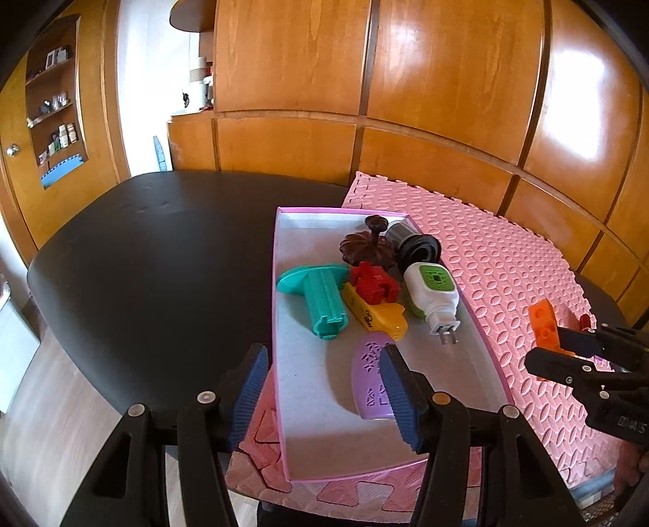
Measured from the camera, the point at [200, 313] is 0.258 m away.
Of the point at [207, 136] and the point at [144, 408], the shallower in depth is the point at [144, 408].
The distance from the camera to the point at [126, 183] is 0.585 m.
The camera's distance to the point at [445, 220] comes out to 0.414 m.
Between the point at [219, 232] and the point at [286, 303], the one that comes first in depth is the point at [286, 303].
